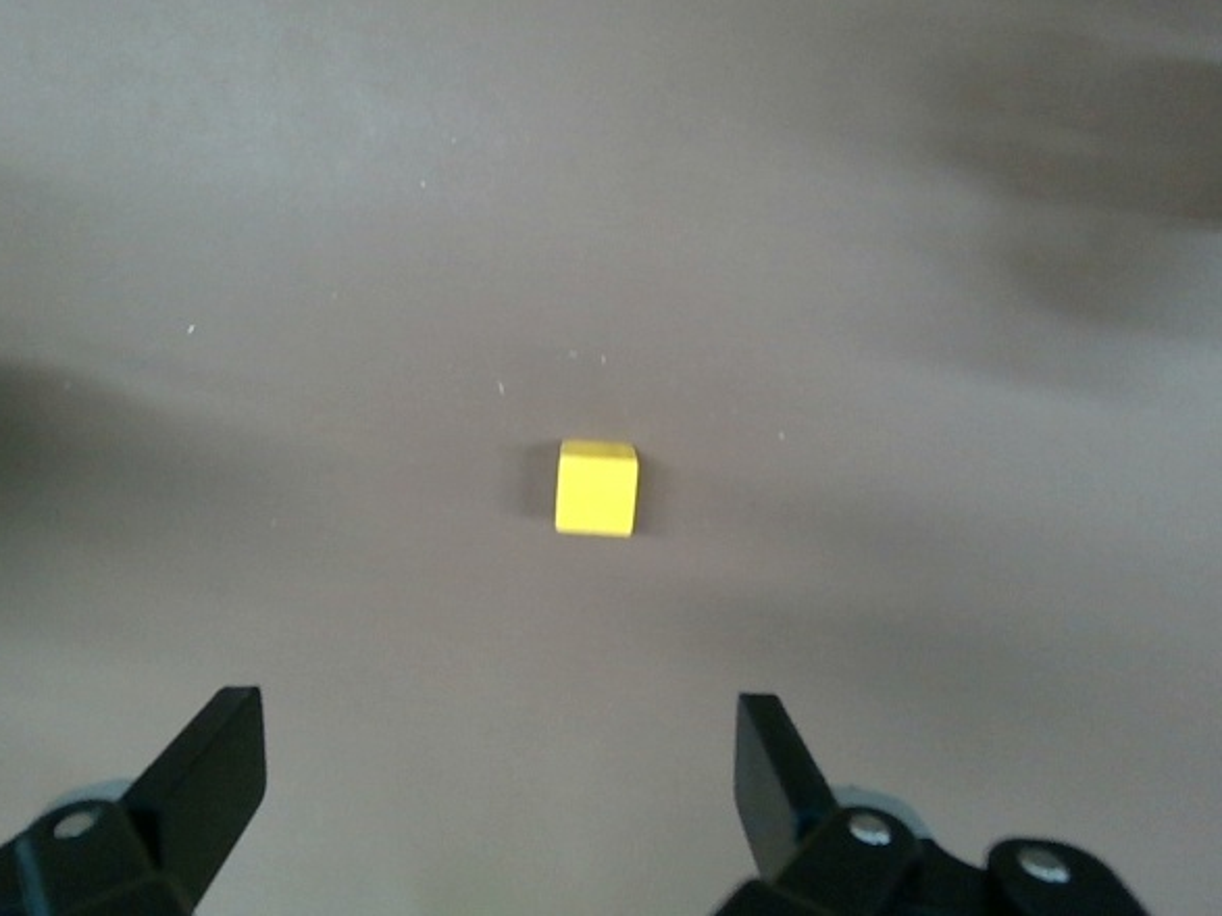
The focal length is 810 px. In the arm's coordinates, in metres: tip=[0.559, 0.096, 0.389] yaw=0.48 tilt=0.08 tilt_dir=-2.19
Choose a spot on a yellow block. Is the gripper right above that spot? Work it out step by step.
Yellow block: pixel (600, 469)
Where the gripper would land: (581, 418)
Gap right in the image ≈ 0.013 m
Gap up in the image ≈ -0.026 m
Image right, in the arm's axes = (cos(yaw), sin(yaw)) = (cos(0.48), sin(0.48)) = (0.887, 0.462)
Image up, in the arm's axes = (-sin(yaw), cos(yaw)) = (-0.462, 0.887)
Move = gap right × image right + gap up × image up = 0.013 × (0.887, 0.462) + (-0.026) × (-0.462, 0.887) = (0.024, -0.017) m
New position = tip + move = (0.559, 0.096) + (0.024, -0.017) = (0.583, 0.079) m
Distance to move = √(0.024² + (-0.017)²) = 0.029 m
Lined up (within 0.02 m)? 0.029 ≥ 0.02, so no
